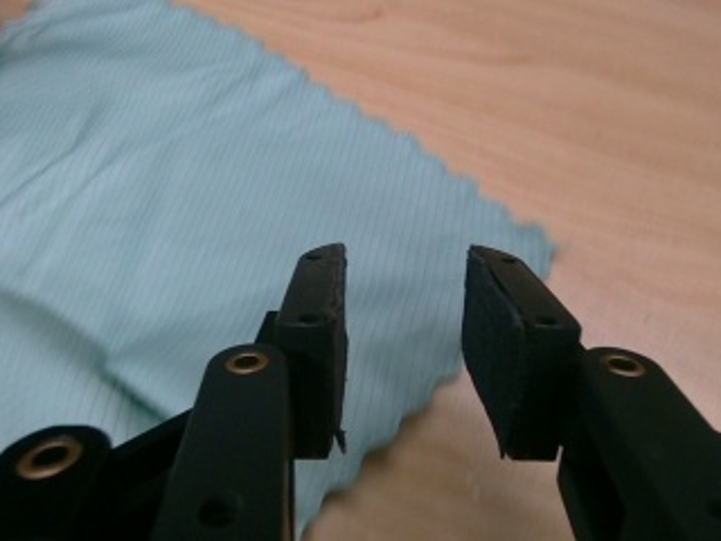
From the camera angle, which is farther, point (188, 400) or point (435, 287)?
point (435, 287)

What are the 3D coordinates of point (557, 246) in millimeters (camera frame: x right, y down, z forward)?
(62, -7, 152)

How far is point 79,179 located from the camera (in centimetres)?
17.8

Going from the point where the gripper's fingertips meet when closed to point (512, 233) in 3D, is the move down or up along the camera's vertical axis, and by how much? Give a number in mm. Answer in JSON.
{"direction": "up", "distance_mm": 18}

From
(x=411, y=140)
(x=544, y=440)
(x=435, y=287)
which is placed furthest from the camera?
(x=411, y=140)

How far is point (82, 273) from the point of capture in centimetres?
16.0

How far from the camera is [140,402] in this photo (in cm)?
13.4

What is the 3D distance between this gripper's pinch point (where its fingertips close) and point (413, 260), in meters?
0.044

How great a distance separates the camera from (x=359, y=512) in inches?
4.91

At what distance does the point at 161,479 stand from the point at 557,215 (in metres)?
0.138

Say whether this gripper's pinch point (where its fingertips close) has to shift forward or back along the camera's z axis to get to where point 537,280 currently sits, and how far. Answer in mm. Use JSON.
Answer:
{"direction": "back", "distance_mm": 27}

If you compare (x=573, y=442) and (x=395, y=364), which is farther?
(x=395, y=364)

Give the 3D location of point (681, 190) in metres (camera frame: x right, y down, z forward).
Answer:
(0.105, -0.026, 0.158)

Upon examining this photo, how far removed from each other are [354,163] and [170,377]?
0.092 meters

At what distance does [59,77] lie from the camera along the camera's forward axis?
0.205m

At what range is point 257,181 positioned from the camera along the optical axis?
0.173m

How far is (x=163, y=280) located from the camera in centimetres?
15.7

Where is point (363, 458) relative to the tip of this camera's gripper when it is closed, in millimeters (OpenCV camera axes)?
(-9, 44, 18)

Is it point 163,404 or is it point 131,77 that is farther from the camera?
point 131,77

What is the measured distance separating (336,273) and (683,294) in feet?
0.367

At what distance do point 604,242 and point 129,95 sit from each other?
18.6 cm

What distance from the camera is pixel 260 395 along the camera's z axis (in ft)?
0.210

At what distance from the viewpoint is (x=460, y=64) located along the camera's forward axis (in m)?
0.190

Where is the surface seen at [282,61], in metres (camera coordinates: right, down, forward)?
(-0.031, -0.085, 0.198)

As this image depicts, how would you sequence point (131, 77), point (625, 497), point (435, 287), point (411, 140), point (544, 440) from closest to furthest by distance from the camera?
point (625, 497) → point (544, 440) → point (435, 287) → point (411, 140) → point (131, 77)

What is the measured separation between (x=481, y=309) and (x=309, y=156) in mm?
105

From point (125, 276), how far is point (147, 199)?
3.0 centimetres
